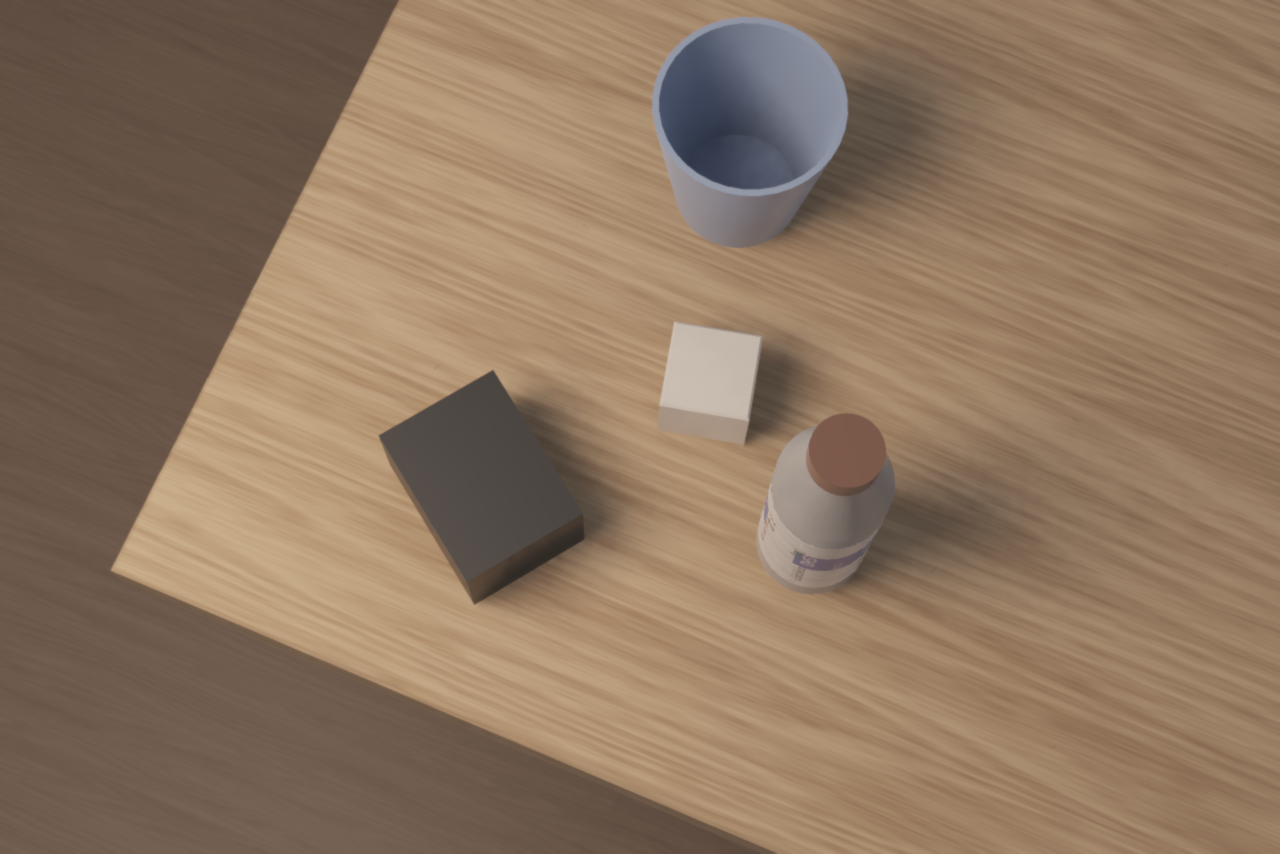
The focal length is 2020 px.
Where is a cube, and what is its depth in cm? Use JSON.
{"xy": [709, 383], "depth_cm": 90.8}
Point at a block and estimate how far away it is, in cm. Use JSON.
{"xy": [484, 486], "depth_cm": 88.4}
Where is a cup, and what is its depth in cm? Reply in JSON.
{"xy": [747, 126], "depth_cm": 97.6}
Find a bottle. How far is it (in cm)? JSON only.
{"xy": [825, 504], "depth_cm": 80.3}
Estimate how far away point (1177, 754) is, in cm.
90.5
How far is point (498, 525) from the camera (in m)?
0.879
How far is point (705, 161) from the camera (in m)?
0.979
